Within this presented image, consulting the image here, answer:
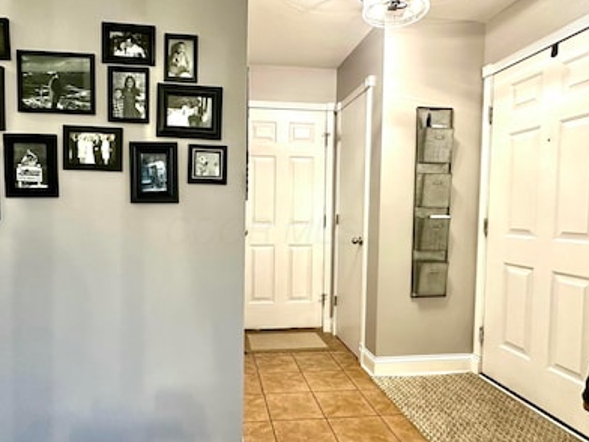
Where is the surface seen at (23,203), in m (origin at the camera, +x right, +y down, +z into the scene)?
(-0.98, -0.06, 1.37)

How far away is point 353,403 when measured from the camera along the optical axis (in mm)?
2274

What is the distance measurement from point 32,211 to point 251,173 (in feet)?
7.11

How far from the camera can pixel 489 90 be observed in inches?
104

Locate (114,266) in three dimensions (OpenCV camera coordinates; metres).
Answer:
(-0.68, 0.17, 1.44)

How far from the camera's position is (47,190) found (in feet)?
4.51

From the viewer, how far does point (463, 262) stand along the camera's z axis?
273 cm

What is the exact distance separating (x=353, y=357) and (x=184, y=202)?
2039 millimetres

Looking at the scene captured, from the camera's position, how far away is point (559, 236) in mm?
2159

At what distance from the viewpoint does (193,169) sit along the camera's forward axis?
1479 millimetres

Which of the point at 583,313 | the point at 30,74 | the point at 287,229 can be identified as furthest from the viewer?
the point at 287,229

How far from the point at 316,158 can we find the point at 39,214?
2467mm

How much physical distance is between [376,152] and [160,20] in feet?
5.49

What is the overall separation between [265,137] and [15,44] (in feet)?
7.24

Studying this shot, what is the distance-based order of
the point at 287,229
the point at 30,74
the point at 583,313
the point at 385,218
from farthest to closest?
the point at 287,229
the point at 385,218
the point at 583,313
the point at 30,74

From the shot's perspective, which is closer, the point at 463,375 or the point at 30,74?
the point at 30,74

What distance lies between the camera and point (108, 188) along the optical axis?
143 centimetres

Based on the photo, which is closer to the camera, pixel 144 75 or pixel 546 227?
pixel 144 75

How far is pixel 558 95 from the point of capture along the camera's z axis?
2.17 meters

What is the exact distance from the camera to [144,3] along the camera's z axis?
1427mm

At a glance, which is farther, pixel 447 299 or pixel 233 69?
pixel 447 299

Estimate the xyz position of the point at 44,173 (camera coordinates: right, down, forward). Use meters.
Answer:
(-0.90, -0.17, 1.37)

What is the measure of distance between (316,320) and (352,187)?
50.3 inches
